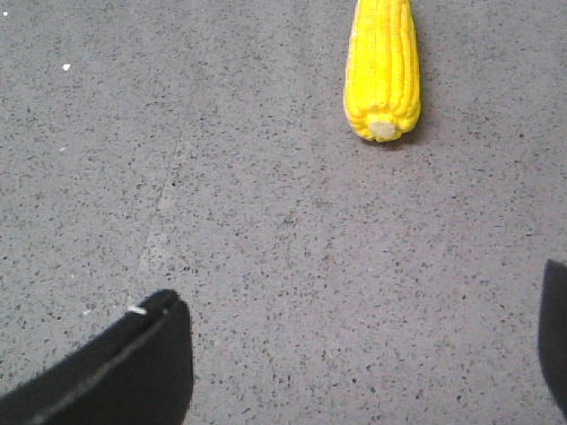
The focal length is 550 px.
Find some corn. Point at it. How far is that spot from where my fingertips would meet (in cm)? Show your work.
Where the fingertips would meet: at (372, 326), depth ≈ 11.7 cm
Corn: at (382, 106), depth ≈ 34.9 cm
Ahead = object depth - fingertip depth = 34.9 - 11.7 = 23.2 cm
Right of the fingertips ≈ 1.2 cm
Down from the fingertips ≈ -7.4 cm
Distance = √(ahead² + right² + down²) = √(23.2² + 1.2² + (-7.4)²) = 24.4 cm
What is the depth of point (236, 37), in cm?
46.0
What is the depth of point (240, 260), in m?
0.323
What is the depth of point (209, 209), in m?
0.347
